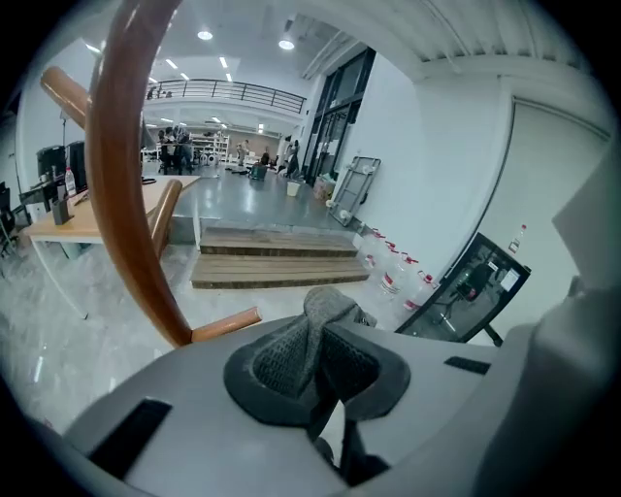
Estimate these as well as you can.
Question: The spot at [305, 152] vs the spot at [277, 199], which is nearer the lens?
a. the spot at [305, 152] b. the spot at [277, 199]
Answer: b

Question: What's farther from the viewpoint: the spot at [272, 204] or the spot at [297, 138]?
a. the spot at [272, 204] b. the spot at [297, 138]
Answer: b

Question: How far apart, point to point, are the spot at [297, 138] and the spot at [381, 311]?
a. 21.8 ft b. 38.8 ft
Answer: a

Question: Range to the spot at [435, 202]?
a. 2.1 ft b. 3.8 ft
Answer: b

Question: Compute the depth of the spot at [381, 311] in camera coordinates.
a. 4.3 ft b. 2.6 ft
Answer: a

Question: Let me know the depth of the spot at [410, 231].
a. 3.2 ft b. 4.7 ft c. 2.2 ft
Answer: b

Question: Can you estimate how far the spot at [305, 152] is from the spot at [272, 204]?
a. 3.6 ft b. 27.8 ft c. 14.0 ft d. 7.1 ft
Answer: c

